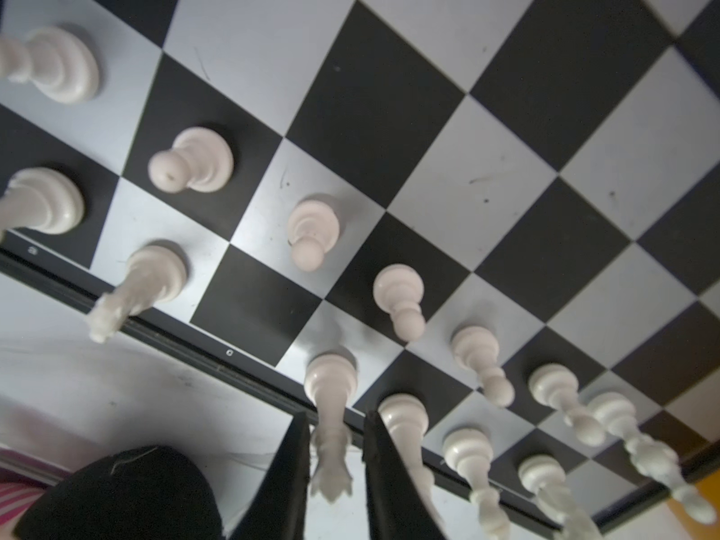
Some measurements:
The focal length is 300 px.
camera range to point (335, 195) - 0.089 m
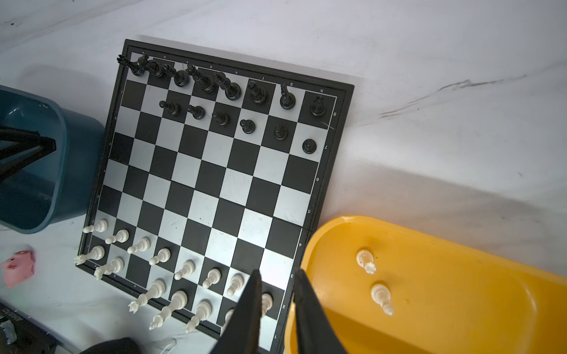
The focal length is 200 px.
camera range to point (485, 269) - 0.205 m
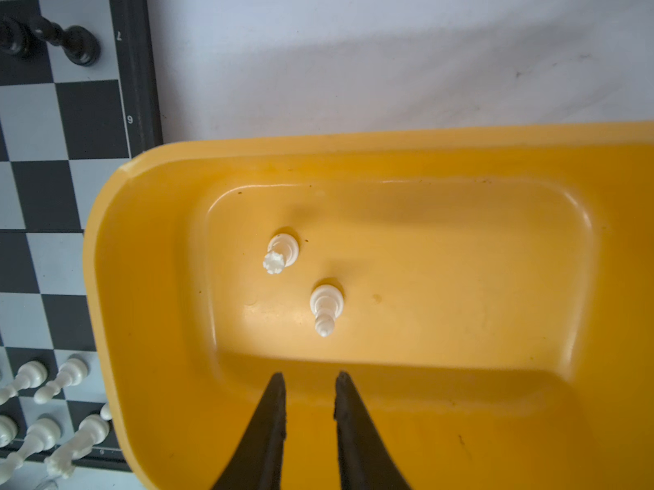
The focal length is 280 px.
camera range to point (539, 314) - 0.165 m
